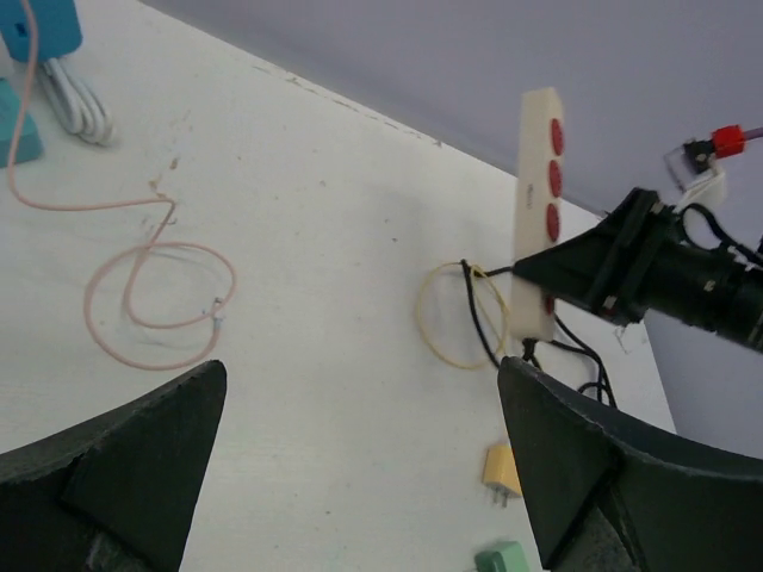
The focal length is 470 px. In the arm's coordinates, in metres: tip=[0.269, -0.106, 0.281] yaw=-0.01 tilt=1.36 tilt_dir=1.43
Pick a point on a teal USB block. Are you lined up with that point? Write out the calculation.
Teal USB block: at (30, 145)
Where the gripper would land if lowered vertically: (190, 462)
Error right in the picture ≈ -0.167 m
Error up in the picture ≈ 0.224 m
Picture right, in the arm's axes = (cos(yaw), sin(yaw)) = (cos(-0.01), sin(-0.01)) = (1.000, -0.010)
Picture up, in the arm's axes = (-sin(yaw), cos(yaw)) = (0.010, 1.000)
Move = error right * picture right + error up * picture up = -0.167 * (1.000, -0.010) + 0.224 * (0.010, 1.000) = (-0.165, 0.226) m
New position = tip + move = (0.269, -0.106) + (-0.165, 0.226) = (0.104, 0.120) m
Length of the move = sqrt((-0.165)^2 + 0.226^2) = 0.280 m
Lined up (within 0.02 m)? 0.280 >= 0.02, so no
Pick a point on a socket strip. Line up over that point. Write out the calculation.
Socket strip: at (541, 130)
Where the gripper would land if lowered vertically: (190, 462)
Error right in the picture ≈ 0.234 m
Error up in the picture ≈ 0.302 m
Picture right, in the arm's axes = (cos(yaw), sin(yaw)) = (cos(-0.01), sin(-0.01)) = (1.000, -0.010)
Picture up, in the arm's axes = (-sin(yaw), cos(yaw)) = (0.010, 1.000)
Move = error right * picture right + error up * picture up = 0.234 * (1.000, -0.010) + 0.302 * (0.010, 1.000) = (0.237, 0.300) m
New position = tip + move = (0.269, -0.106) + (0.237, 0.300) = (0.506, 0.194) m
Length of the move = sqrt(0.237^2 + 0.300^2) = 0.382 m
Lined up before moving (within 0.02 m)? 0.382 >= 0.02, so no
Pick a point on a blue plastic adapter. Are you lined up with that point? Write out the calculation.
Blue plastic adapter: at (54, 30)
Where the gripper would land if lowered vertically: (190, 462)
Error right in the picture ≈ -0.174 m
Error up in the picture ≈ 0.307 m
Picture right, in the arm's axes = (cos(yaw), sin(yaw)) = (cos(-0.01), sin(-0.01)) = (1.000, -0.010)
Picture up, in the arm's axes = (-sin(yaw), cos(yaw)) = (0.010, 1.000)
Move = error right * picture right + error up * picture up = -0.174 * (1.000, -0.010) + 0.307 * (0.010, 1.000) = (-0.171, 0.309) m
New position = tip + move = (0.269, -0.106) + (-0.171, 0.309) = (0.098, 0.203) m
Length of the move = sqrt((-0.171)^2 + 0.309^2) = 0.353 m
Lined up (within 0.02 m)? 0.353 >= 0.02, so no
